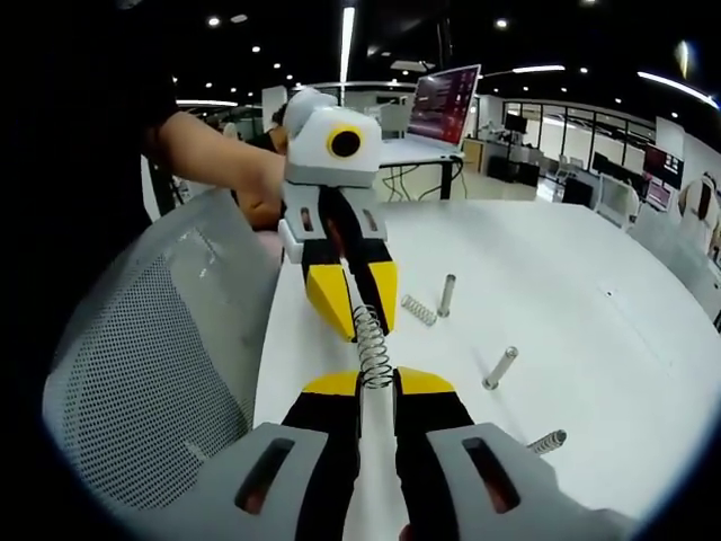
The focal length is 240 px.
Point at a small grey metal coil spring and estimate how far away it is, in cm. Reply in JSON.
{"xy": [376, 371], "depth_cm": 11.9}
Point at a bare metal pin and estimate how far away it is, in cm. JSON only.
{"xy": [491, 382], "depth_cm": 19.5}
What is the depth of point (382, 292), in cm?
15.3
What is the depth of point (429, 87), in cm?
57.5
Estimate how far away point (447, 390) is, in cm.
8.3
